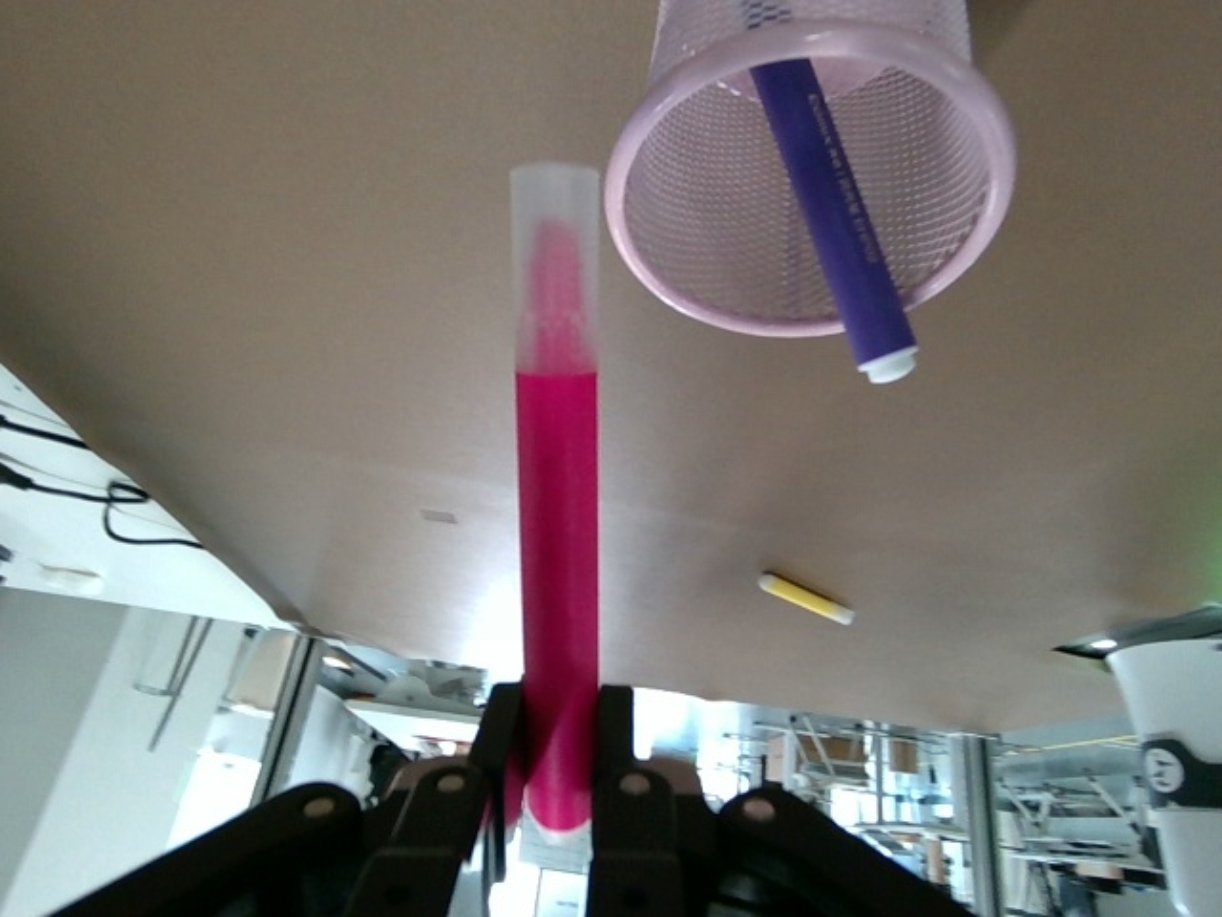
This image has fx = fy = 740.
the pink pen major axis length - 12.4 cm.
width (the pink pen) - 1.4 cm.
